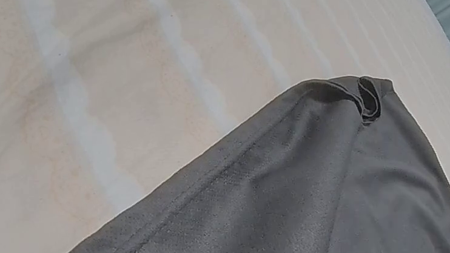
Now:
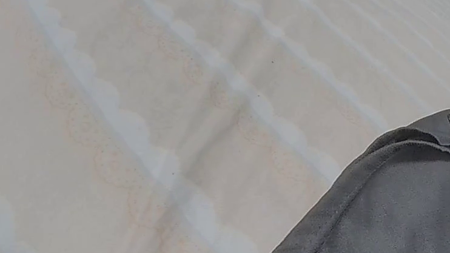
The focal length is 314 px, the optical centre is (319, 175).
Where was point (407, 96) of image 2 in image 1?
[320, 67]
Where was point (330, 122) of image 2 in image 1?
[232, 61]
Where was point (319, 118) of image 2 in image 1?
[223, 54]
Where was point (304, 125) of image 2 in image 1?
[205, 54]
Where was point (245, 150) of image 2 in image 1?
[138, 57]
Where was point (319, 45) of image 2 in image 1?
out of view
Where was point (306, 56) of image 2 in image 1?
out of view
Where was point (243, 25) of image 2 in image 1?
out of view
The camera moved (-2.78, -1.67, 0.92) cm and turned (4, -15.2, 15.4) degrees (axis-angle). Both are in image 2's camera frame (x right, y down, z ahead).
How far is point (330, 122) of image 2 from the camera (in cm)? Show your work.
Same point in image 1: (232, 61)
Lens distortion: too large to triangulate
Depth by eye: about 21.2 cm
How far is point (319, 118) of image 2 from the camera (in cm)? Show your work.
Same point in image 1: (223, 54)
Lens distortion: too large to triangulate
Depth by eye: about 20.9 cm
